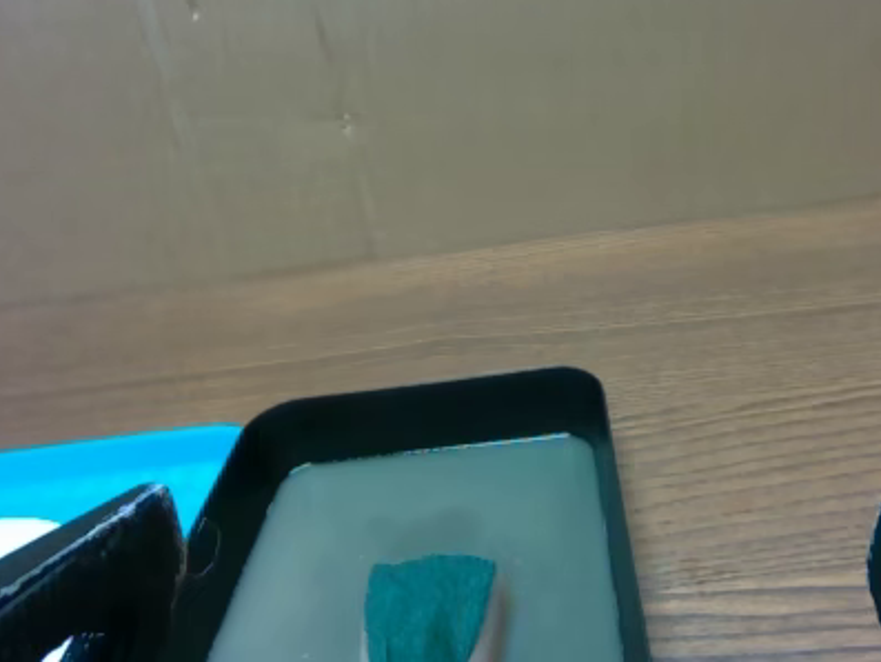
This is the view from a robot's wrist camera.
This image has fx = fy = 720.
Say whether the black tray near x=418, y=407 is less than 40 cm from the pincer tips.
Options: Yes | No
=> Yes
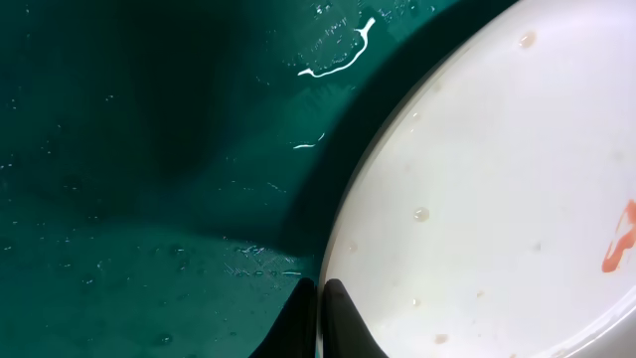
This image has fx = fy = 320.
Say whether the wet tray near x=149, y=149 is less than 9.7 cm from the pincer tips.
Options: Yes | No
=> Yes
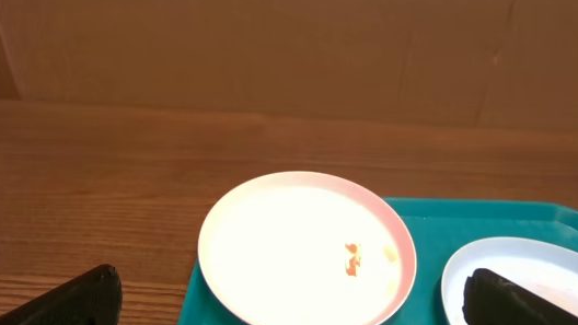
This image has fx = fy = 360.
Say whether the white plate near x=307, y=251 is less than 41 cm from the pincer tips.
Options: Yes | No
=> Yes
